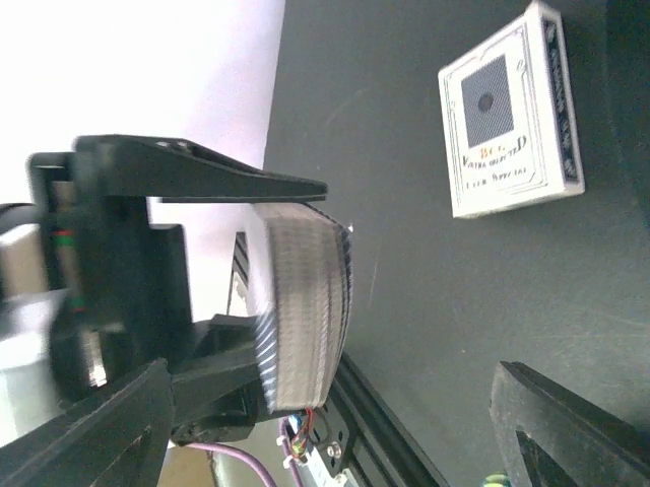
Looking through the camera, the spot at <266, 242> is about 4.4 inches away.
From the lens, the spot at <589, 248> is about 7.1 inches away.
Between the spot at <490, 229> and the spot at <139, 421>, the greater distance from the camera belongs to the spot at <490, 229>.
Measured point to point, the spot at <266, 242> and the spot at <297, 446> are 14.8 inches apart.
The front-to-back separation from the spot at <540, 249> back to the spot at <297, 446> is 8.7 inches.
